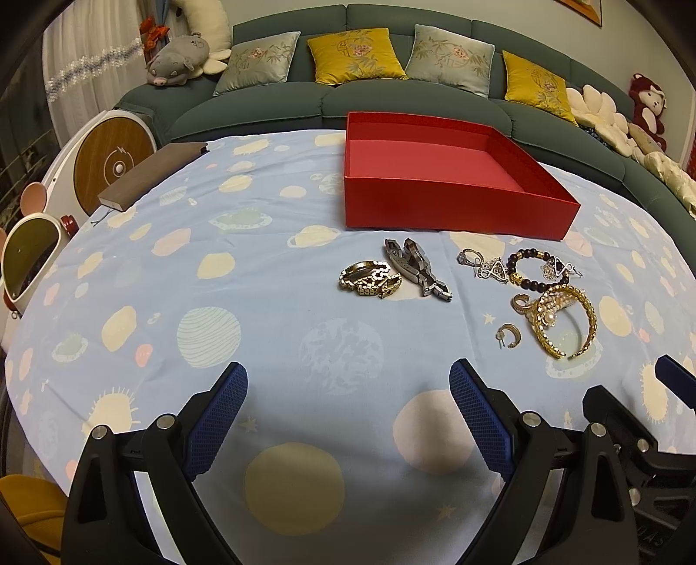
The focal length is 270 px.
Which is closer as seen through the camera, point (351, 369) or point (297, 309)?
point (351, 369)

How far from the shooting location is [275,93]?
2.705 feet

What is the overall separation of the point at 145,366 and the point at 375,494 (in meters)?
0.169

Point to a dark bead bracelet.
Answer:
[529,270]

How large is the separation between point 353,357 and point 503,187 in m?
0.297

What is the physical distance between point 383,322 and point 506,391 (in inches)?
3.59

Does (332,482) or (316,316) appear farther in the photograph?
(316,316)

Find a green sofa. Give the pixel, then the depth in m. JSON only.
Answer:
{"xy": [392, 100], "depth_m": 0.757}

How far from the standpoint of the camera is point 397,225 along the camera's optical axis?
0.225 metres

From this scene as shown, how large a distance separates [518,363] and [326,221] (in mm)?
195

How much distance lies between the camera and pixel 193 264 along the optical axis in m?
0.208

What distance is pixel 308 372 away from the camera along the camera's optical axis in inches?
5.90

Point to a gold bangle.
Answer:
(566, 322)

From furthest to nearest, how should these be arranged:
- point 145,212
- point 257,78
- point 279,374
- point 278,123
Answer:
1. point 257,78
2. point 278,123
3. point 145,212
4. point 279,374

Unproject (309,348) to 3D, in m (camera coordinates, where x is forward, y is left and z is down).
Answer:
(0.160, 0.025, 0.034)

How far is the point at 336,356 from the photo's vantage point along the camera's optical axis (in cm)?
15.7

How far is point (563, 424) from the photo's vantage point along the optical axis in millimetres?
115

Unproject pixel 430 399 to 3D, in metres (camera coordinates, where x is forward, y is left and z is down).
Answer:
(0.137, -0.045, 0.060)

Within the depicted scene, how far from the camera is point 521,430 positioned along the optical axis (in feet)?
0.207

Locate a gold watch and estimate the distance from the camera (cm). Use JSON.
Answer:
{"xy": [370, 278], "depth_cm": 18.2}

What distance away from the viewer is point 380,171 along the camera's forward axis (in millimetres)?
302

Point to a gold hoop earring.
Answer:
(509,336)

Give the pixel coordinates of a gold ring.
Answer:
[520,302]
